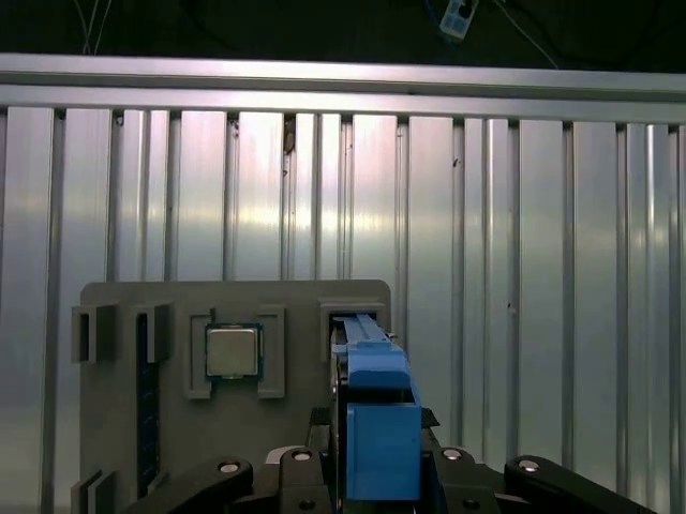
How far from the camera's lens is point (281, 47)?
3.731 ft

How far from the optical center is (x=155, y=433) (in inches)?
10.91

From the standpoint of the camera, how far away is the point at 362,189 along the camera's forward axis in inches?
11.73

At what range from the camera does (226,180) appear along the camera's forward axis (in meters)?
0.297

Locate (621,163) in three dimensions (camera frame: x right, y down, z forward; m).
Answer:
(0.205, -0.073, 0.308)

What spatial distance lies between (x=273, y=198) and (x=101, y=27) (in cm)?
119.3

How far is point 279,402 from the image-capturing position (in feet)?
0.926

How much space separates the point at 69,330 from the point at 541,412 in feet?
1.093

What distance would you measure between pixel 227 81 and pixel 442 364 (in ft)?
0.817

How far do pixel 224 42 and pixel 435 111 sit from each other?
1040 mm

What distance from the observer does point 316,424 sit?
0.482ft

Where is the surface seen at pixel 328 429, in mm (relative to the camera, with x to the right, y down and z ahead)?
(-4, 56, 142)

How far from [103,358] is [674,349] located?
1.296ft

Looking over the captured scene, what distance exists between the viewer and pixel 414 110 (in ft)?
0.985

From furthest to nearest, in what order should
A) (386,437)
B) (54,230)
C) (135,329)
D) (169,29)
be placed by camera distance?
(169,29) > (54,230) > (135,329) > (386,437)

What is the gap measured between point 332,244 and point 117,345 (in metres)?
0.159

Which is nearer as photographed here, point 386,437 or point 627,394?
point 386,437

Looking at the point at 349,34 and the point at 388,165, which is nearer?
the point at 388,165

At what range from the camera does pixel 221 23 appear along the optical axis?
1136mm

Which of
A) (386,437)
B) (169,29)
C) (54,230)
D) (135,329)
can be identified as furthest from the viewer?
(169,29)

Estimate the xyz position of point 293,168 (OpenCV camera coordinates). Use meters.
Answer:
(-0.034, -0.067, 0.301)

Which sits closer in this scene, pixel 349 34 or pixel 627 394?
pixel 627 394

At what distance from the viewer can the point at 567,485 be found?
0.338 ft
